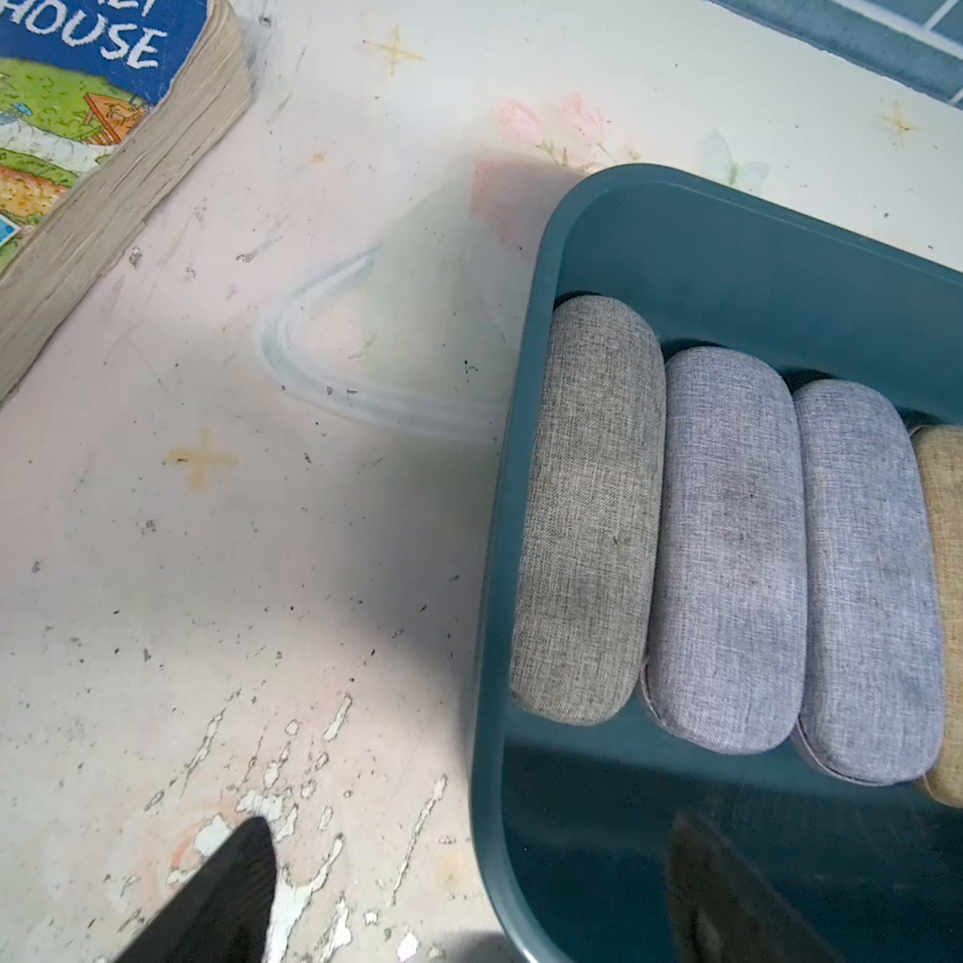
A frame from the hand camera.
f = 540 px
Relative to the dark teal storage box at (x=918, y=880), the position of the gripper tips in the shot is higher.
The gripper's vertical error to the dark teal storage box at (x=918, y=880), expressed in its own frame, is 0.152 meters down.
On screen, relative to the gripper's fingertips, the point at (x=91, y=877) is lower.
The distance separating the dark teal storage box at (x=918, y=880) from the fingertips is 0.258 meters.
